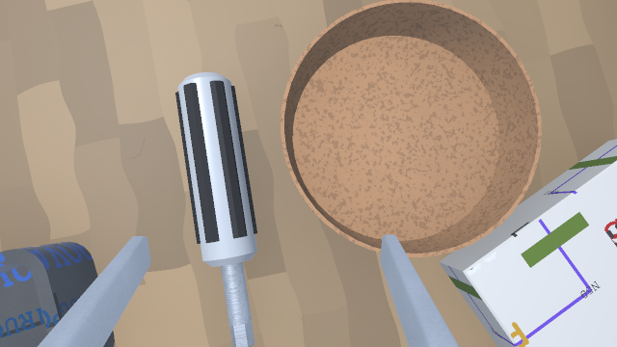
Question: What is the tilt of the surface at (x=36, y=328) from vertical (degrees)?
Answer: Around 90°.

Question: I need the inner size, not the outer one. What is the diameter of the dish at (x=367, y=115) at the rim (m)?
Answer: Around 0.098 metres.

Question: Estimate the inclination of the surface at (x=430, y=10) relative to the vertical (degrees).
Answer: Around 2°.

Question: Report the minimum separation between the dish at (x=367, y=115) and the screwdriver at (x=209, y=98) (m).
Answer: Around 0.018 metres.

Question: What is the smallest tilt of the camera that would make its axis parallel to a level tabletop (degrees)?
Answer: Around 85°.

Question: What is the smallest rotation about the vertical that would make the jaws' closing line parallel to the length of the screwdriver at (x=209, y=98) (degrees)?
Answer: Around 81°.

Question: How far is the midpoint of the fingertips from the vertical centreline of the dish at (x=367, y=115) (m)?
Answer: Around 0.071 metres.

